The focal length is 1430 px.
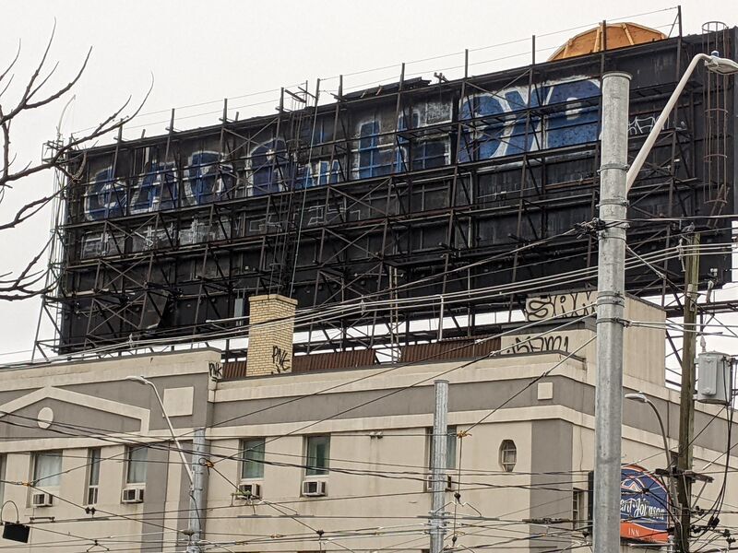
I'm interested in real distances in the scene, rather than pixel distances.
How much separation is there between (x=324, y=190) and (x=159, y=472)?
52.4 feet

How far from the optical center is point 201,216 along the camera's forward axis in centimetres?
5250

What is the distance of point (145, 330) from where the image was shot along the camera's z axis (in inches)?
1993

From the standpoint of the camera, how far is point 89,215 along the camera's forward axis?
56.0 metres

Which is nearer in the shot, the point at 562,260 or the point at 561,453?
the point at 561,453

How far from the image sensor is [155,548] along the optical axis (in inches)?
1380

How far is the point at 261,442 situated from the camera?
114 feet

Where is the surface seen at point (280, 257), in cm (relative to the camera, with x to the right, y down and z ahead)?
(-304, -65, 4916)

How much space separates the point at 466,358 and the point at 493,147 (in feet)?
49.0

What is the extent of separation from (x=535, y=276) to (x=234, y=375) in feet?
34.7

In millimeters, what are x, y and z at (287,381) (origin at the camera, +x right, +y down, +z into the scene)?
(-2017, 2587, 35250)

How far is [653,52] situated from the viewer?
44062 mm

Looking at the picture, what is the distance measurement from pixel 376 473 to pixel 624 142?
18599 mm

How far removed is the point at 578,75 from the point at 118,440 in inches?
750

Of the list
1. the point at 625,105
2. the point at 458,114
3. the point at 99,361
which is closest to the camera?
the point at 625,105

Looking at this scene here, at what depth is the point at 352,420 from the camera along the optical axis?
111ft

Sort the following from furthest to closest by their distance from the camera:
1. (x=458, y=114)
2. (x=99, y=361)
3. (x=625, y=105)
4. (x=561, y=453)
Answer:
(x=458, y=114), (x=99, y=361), (x=561, y=453), (x=625, y=105)

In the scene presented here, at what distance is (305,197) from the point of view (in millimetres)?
49625

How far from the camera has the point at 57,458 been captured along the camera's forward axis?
124 feet

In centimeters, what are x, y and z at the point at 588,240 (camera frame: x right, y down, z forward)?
(662, -110, 4309)

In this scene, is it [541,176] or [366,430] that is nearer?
[366,430]

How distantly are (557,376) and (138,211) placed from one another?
27.0 metres
